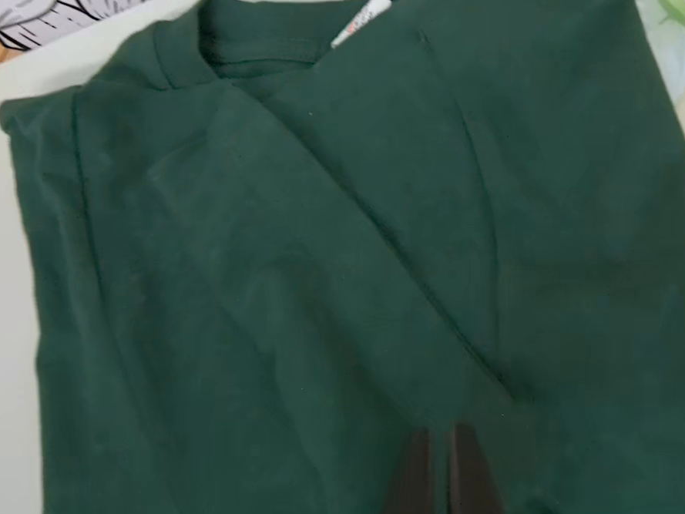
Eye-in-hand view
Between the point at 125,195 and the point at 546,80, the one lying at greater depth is the point at 125,195.
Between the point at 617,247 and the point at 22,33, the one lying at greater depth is the point at 22,33.
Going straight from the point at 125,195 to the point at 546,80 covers 19.3 centimeters.
